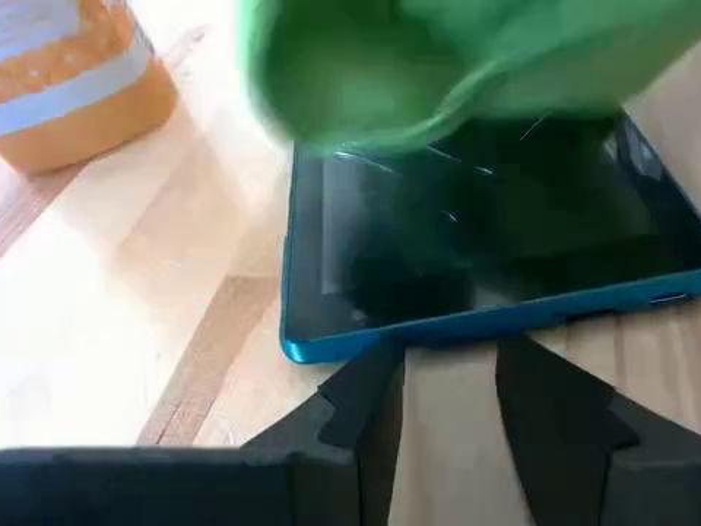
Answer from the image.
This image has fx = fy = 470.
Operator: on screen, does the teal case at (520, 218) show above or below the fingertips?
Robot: above
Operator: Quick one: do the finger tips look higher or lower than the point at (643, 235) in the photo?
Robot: lower
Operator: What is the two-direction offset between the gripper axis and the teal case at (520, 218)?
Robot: right 0.8 in, up 1.0 in
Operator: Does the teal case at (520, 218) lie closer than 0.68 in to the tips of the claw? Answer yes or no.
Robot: no
